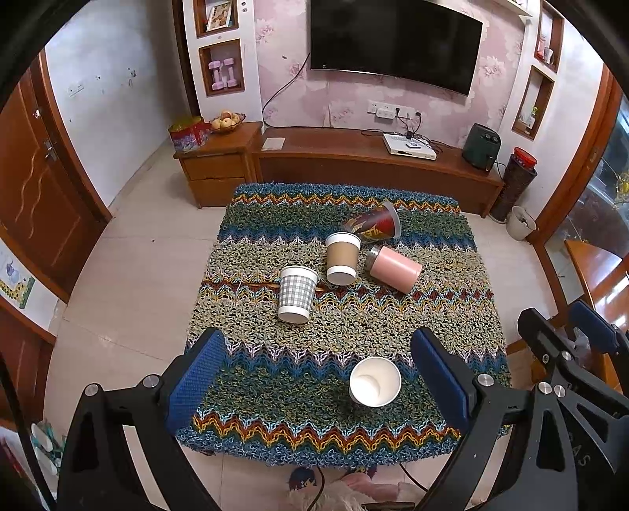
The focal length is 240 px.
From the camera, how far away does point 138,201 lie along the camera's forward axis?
1.670 meters

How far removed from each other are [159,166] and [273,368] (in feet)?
8.255

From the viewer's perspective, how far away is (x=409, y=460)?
0.914 ft

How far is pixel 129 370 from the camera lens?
2.978 feet

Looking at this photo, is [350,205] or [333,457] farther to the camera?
[350,205]

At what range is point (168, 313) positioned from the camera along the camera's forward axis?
1.110m

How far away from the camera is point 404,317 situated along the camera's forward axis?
434 mm

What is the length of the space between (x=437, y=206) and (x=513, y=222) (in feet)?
4.772

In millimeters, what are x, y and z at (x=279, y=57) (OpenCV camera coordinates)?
(-230, -1303, 1113)

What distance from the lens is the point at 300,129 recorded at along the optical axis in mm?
1527

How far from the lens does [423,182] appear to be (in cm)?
140.4

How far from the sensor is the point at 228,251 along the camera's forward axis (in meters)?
0.522

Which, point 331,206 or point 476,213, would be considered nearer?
point 331,206

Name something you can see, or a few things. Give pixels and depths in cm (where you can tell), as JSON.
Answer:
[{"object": "red printed cup", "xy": [374, 226], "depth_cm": 48.6}, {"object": "bin", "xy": [518, 228], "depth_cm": 137.5}, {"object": "white paper cup", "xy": [375, 381], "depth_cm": 30.5}, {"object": "wooden door", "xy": [35, 188]}, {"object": "knitted zigzag cloth", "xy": [346, 337], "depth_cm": 41.3}, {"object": "wooden TV cabinet", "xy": [374, 165], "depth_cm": 134.1}]

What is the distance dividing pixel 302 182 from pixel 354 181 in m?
0.331

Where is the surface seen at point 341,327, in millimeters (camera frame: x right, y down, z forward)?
(47, 116, 425)

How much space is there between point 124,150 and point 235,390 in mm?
2458

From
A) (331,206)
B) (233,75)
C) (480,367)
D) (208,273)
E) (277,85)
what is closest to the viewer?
(480,367)
